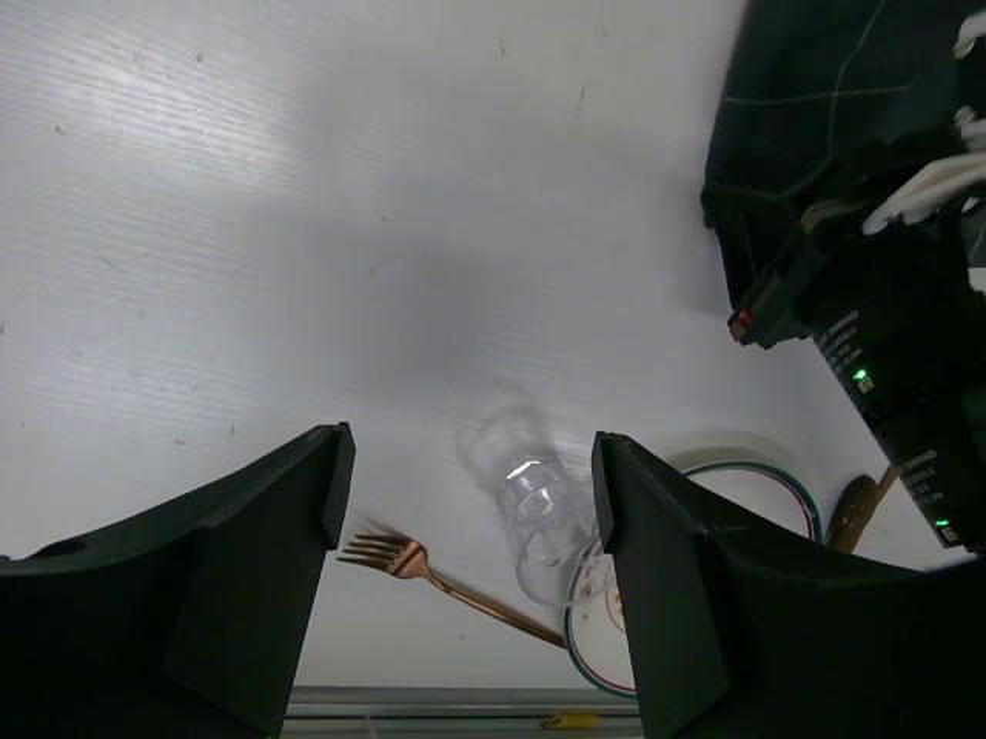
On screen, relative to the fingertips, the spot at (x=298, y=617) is lower.
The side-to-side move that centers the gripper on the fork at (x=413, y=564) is 4.3 cm left.
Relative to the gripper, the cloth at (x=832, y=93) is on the right.
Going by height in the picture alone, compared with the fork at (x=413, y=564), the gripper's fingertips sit higher.
